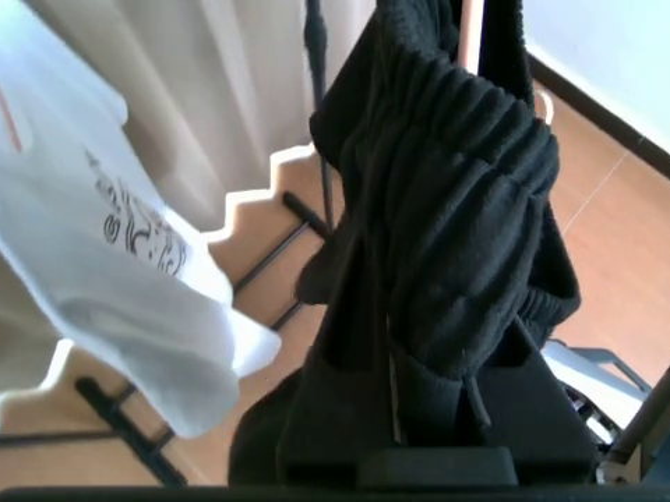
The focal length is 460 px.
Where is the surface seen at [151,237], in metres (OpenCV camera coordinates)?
(-0.244, -0.018, 0.631)

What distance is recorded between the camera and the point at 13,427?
50.31 inches

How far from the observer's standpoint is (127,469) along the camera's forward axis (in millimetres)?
1265

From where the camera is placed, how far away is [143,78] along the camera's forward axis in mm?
865

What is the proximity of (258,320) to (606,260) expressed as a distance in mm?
1122

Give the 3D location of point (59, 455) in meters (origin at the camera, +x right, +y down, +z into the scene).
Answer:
(-0.738, 0.551, 1.284)

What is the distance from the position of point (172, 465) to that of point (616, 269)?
57.10 inches

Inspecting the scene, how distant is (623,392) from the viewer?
966 mm

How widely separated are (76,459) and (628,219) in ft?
6.022

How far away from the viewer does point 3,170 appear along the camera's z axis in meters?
0.335

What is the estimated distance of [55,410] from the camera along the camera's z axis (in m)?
1.291

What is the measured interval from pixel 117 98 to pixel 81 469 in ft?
3.425

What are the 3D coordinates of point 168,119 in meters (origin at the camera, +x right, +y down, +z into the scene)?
(-0.347, -0.277, 0.983)

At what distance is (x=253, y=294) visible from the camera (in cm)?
138.2

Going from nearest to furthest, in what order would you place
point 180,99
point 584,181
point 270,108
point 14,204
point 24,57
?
point 14,204, point 24,57, point 180,99, point 270,108, point 584,181

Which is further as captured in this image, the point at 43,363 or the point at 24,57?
the point at 43,363

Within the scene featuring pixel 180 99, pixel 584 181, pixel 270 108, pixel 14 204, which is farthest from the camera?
pixel 584 181

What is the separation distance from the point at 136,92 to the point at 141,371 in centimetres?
64.8

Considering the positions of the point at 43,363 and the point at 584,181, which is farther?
the point at 584,181

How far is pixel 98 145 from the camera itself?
2.016ft

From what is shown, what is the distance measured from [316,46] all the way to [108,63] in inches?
14.43

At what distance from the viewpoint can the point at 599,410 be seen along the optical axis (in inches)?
39.03

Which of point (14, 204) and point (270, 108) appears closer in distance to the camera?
point (14, 204)
